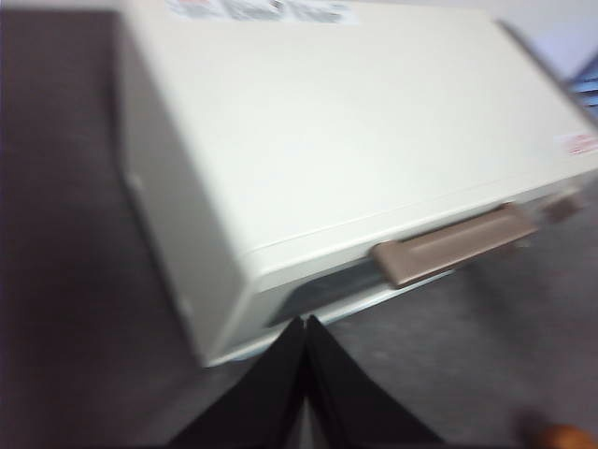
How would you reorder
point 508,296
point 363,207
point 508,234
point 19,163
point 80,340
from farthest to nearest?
point 508,296, point 19,163, point 80,340, point 508,234, point 363,207

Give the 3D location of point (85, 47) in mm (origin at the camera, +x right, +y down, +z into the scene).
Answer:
(-267, -215, 516)

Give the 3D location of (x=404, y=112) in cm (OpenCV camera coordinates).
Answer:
(6.7, -7.7, 29.2)

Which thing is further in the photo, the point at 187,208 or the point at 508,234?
the point at 508,234

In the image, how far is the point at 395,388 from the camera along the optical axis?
1.353 ft

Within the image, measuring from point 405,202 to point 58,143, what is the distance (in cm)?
36.7

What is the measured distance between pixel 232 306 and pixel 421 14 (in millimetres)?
311

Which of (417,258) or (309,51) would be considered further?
(309,51)

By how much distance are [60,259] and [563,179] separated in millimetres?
416

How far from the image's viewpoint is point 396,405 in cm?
7.6

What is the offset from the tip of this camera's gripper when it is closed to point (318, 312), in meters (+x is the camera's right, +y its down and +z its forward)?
(0.009, 0.047, 0.245)

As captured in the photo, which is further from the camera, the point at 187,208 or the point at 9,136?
the point at 9,136

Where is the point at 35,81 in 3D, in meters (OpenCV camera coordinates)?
(-0.295, -0.156, 0.463)

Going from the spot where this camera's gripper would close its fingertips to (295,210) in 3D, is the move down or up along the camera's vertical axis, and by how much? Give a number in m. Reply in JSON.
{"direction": "up", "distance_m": 0.037}

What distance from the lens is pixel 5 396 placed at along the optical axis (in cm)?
30.6

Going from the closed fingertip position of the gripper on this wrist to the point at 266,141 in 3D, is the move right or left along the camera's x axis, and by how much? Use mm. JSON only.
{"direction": "left", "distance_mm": 23}

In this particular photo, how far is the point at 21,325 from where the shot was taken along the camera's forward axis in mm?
334

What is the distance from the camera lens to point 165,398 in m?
0.34

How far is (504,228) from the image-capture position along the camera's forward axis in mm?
287

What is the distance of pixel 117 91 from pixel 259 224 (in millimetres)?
383

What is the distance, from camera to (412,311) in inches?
18.51

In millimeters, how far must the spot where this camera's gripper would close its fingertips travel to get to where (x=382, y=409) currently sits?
50

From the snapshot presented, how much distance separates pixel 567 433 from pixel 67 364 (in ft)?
1.46

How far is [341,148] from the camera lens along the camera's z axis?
252mm

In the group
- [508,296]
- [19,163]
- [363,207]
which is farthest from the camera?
[508,296]

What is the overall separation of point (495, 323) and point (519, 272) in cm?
9.9

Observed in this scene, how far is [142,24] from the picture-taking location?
254mm
